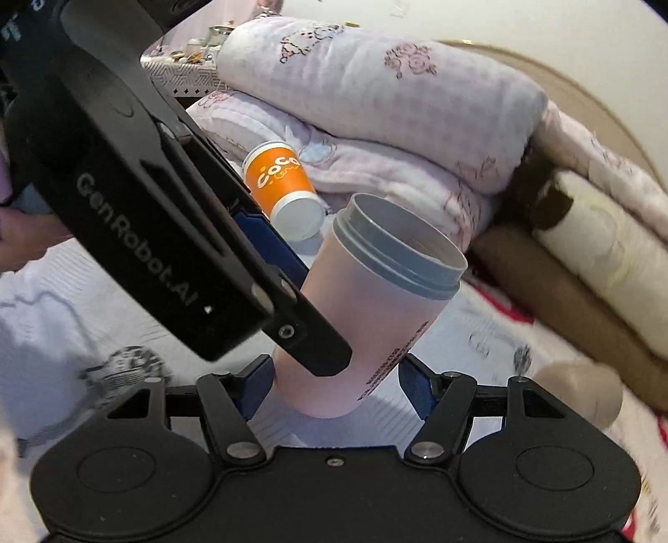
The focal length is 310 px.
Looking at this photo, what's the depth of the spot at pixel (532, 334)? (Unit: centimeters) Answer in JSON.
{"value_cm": 41.1}
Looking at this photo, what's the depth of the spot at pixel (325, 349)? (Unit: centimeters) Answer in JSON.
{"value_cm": 10.8}
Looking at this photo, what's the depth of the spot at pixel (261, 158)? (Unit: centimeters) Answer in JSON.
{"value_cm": 36.7}
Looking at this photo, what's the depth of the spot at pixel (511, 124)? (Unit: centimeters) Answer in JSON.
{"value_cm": 32.5}
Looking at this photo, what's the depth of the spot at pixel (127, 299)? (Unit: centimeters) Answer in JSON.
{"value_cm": 19.9}
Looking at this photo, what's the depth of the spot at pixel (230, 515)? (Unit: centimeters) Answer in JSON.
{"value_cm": 4.0}
